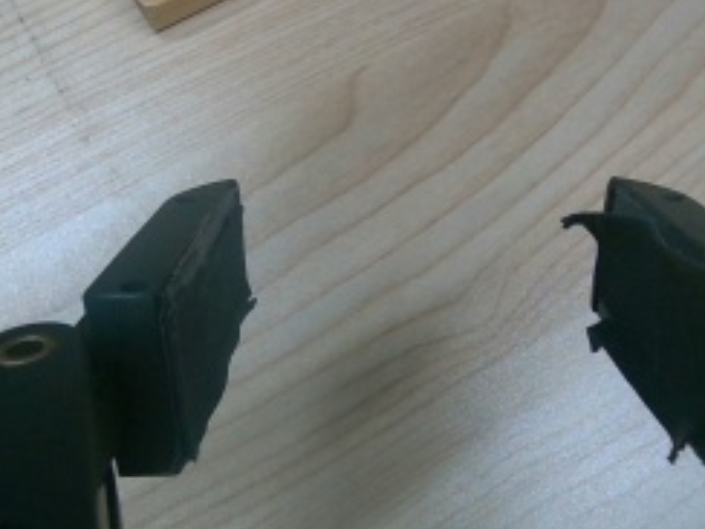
The camera is separated from the spot at pixel <481, 200> by 6 inches.
The spot at pixel <426, 27> is at a depth of 7 inches.
The 3D distance between the spot at pixel <625, 4> and the table located at <463, 82> comes to 2 inches.
Relative to the camera, the table located at <463, 82> sits at a depth of 7 inches.
The spot at pixel <677, 140> lies at roughly 7 inches from the camera.
The spot at pixel <169, 250> lies at roughly 3 inches from the camera.
